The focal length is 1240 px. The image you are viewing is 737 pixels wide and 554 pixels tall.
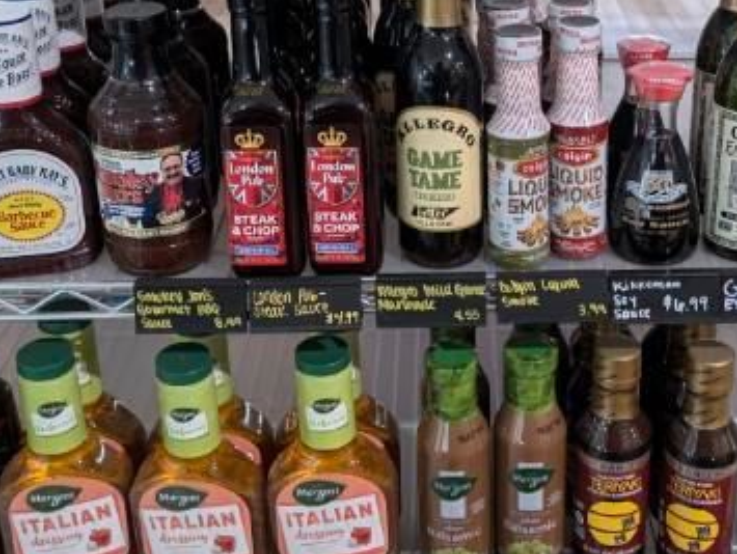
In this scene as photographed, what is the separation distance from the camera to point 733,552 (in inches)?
61.7

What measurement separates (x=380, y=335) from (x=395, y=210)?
62 cm

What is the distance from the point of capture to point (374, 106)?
142 cm

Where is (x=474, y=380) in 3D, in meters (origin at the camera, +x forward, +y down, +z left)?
(1.43, 0.12, -0.12)

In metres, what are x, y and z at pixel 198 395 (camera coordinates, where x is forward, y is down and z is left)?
(1.42, 0.13, 0.19)

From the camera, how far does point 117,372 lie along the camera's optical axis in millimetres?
1919

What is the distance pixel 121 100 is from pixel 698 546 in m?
0.84

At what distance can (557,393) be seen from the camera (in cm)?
162

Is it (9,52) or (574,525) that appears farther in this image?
(574,525)

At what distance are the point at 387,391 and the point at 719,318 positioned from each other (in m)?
0.67

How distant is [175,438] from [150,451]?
0.11m

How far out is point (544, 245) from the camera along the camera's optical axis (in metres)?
1.33

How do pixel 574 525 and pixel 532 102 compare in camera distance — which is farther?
pixel 574 525

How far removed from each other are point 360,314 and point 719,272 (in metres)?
0.38

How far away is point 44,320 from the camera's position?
1438 mm

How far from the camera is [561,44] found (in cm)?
126

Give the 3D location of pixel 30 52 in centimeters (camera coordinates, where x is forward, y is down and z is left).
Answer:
(131, -23, 35)

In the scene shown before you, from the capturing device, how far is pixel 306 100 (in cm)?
137

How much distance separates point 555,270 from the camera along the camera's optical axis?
1.32 m

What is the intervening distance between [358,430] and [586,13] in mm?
573
